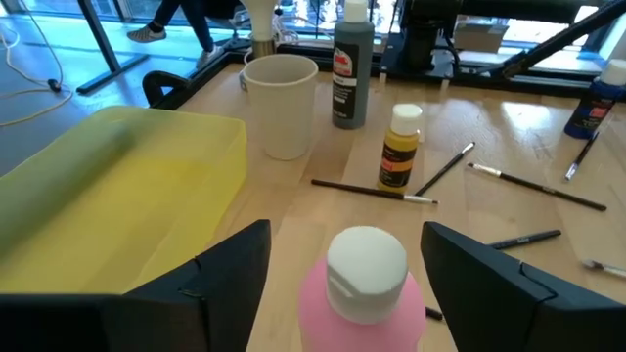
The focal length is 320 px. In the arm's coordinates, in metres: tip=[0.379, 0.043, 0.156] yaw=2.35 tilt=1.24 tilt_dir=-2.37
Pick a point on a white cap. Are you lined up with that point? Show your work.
White cap: at (365, 264)
Spot straight below the gripper: (344, 238)
Offset right in the image ≈ 0.006 m
Offset up in the image ≈ -0.010 m
Image right, in the arm's axes = (cos(yaw), sin(yaw)) = (cos(2.35), sin(2.35)) = (-0.703, 0.711)
Image up, in the arm's axes = (-sin(yaw), cos(yaw)) = (-0.711, -0.703)
Move = offset right × image right + offset up × image up = 0.006 × (-0.703, 0.711) + (-0.010) × (-0.711, -0.703) = (0.003, 0.011) m
New position = tip + move = (0.379, 0.043) + (0.003, 0.011) = (0.382, 0.054) m
Length of the move = √(0.003² + 0.011²) = 0.011 m
Lined up (within 0.02 m)? 0.011 < 0.02, so yes
